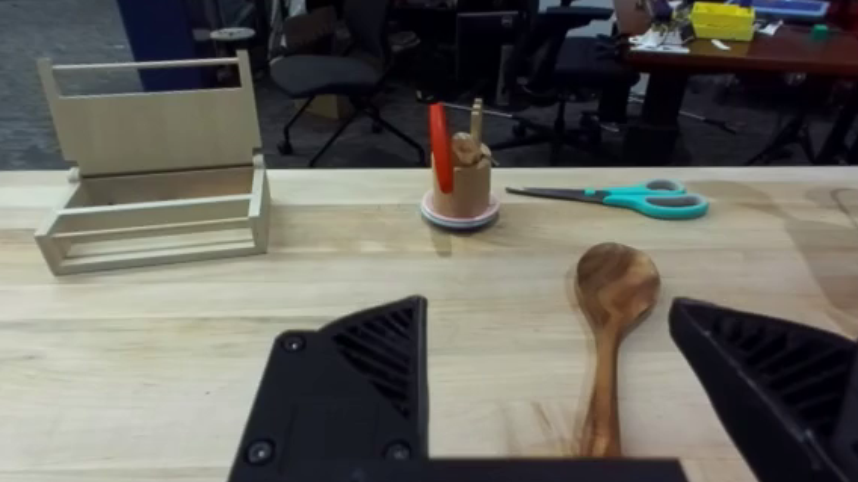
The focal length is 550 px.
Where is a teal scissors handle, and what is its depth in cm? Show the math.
Pixel: (677, 204)
Endpoints: (603, 203), (707, 207)
Size in the image = √((707 - 603)² + (207 - 203)²) = 104 px
Physical size ≈ 10.4 cm
Depth = focal length × physical size / size in the image = 550 × 10.4 / 104 = 55.0 cm
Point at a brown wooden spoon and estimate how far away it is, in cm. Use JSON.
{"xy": [620, 281], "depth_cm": 45.9}
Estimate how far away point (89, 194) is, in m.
0.561
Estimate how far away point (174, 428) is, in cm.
35.6
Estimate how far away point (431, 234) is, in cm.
54.3
